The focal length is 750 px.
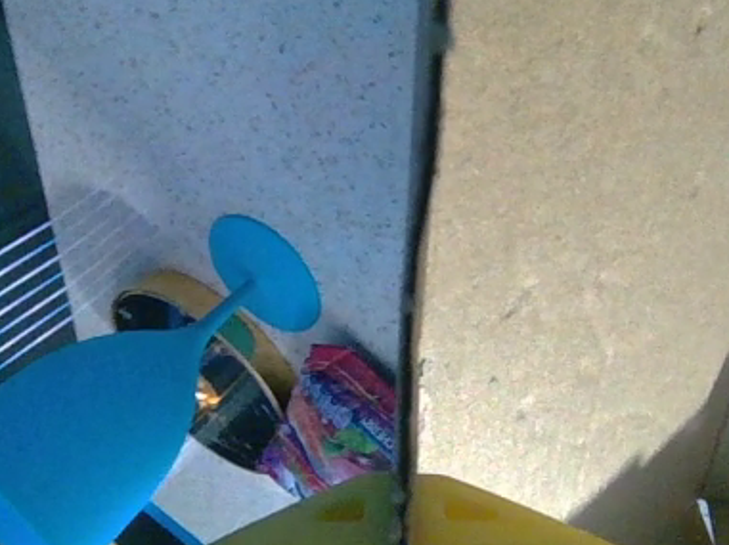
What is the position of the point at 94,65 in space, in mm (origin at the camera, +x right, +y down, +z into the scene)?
(-137, -105, 381)

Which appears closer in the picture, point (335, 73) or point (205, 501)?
point (335, 73)

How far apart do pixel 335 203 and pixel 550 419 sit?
204 mm

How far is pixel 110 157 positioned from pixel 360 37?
0.698ft

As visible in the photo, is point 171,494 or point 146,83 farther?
point 171,494

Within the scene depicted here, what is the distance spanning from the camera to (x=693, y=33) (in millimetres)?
120

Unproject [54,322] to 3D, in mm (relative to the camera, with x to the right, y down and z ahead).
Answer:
(-241, 38, 594)

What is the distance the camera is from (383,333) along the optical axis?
0.371 m

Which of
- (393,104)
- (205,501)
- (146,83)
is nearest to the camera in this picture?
(393,104)

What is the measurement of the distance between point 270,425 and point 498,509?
38.9 cm

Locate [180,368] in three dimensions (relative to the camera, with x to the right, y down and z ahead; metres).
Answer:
(-0.084, 0.043, 0.348)

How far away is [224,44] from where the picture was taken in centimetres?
31.5

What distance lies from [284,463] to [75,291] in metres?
0.233

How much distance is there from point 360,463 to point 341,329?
0.068 metres

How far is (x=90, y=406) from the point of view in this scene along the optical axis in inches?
12.08

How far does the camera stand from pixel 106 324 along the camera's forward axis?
576mm

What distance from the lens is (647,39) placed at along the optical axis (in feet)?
0.369

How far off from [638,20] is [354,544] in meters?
0.084

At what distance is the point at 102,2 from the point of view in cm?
34.7

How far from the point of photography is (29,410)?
0.297m

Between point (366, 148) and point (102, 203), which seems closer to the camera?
point (366, 148)

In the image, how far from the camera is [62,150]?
17.87 inches

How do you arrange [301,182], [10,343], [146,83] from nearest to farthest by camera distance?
[301,182]
[146,83]
[10,343]
